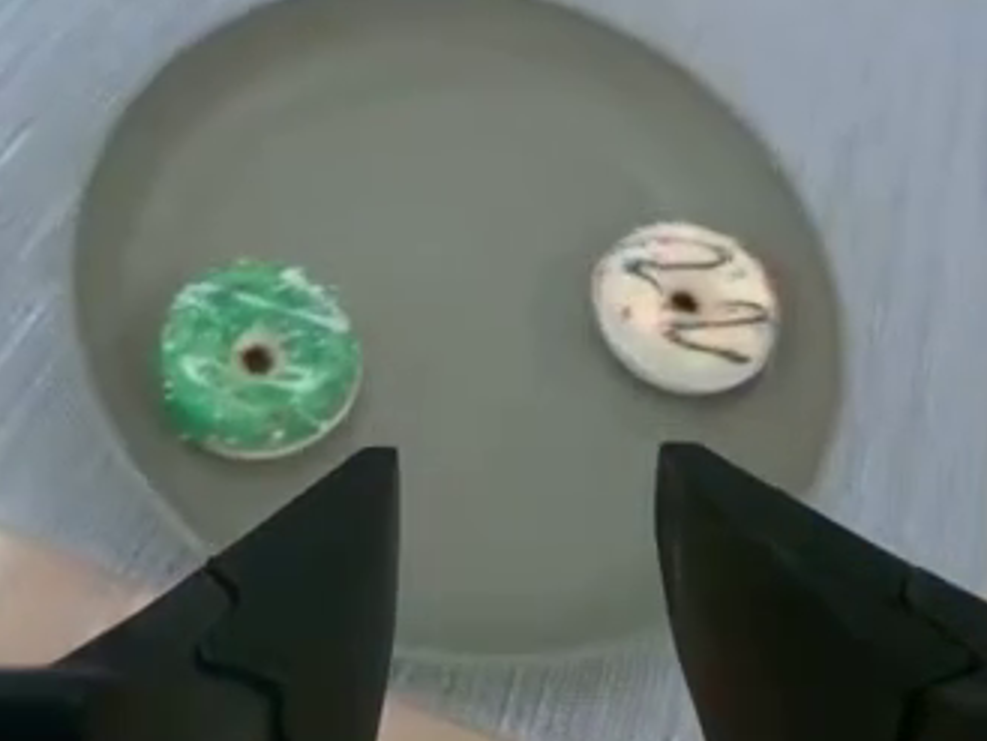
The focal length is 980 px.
**Quick check: the tiny green donut at (256, 334) wider than 2 cm? Answer yes or no.**
yes

**Give the 3D distance separating the white-iced sprinkled donut at (685, 295) and the tiny green donut at (256, 334). [centimetres] Number only.**
11.3

**Width across the white-iced sprinkled donut at (685, 295), please. [centimetres] Number only.**
4.9

**Range to the tiny green donut at (256, 334) (centimetres)? Number only.**
23.1

**I want to know how far the white-iced sprinkled donut at (685, 295) is from the camera. [centimetres] Number only.**
26.0

